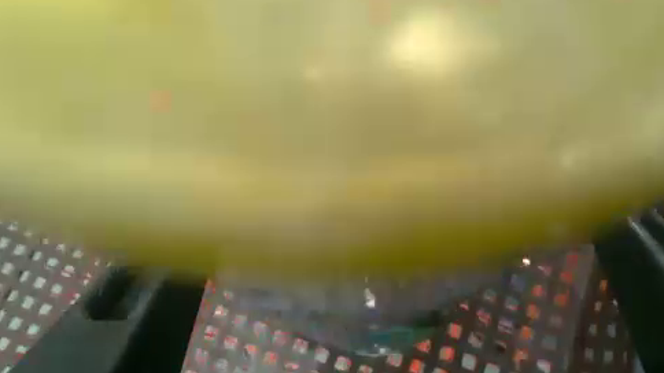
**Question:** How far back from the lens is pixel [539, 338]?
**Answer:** 18.1 cm

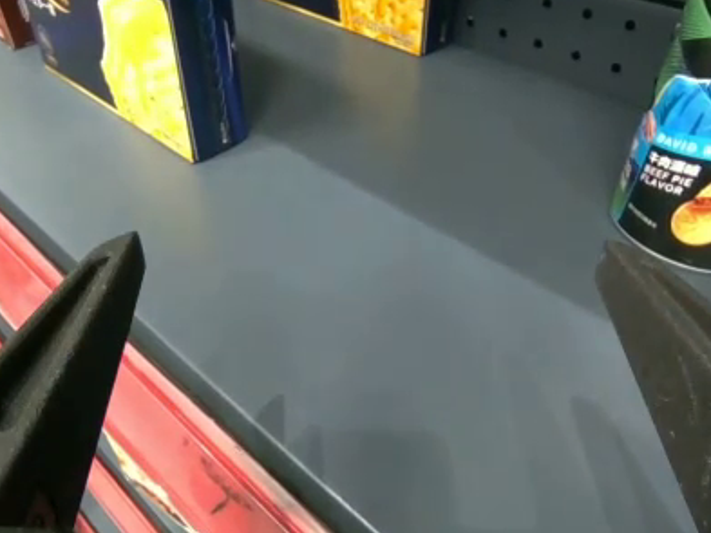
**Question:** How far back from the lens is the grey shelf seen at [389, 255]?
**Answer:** 25.6 cm

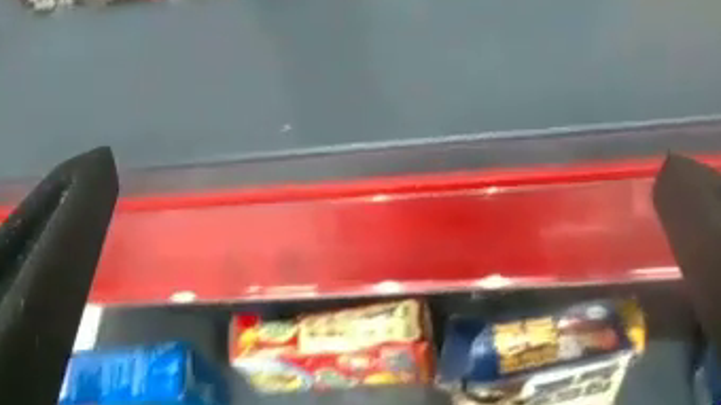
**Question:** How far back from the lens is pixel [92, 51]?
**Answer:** 24.0 cm

